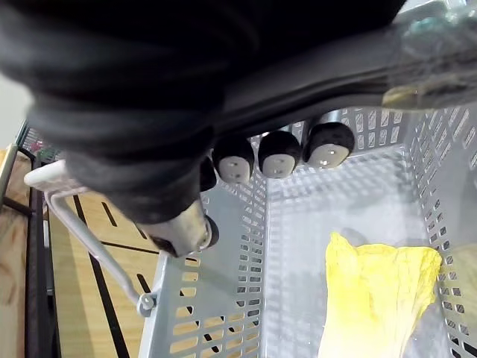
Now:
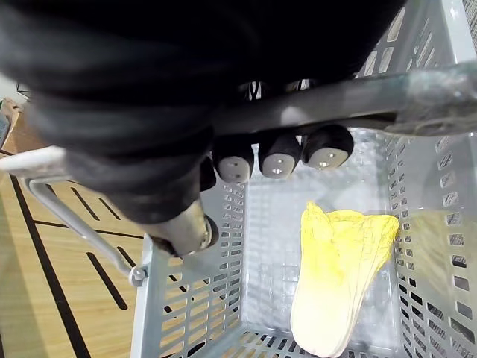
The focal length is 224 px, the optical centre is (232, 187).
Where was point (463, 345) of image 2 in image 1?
out of view
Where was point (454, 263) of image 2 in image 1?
out of view
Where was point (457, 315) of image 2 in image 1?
out of view
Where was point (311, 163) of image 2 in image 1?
on the gripper
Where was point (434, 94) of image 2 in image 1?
moved
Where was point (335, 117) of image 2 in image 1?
on the gripper
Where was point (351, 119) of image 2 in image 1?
on the gripper
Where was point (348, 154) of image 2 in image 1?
on the gripper
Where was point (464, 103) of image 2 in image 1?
on the gripper
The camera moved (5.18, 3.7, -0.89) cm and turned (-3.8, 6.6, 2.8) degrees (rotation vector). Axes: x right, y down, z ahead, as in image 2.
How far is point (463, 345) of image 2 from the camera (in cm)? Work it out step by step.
In image 1: out of view, so can't triangulate
Depth by eye ≈ 13.3 cm
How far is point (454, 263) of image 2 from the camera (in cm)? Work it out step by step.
In image 1: out of view, so can't triangulate
Depth by eye ≈ 14.0 cm
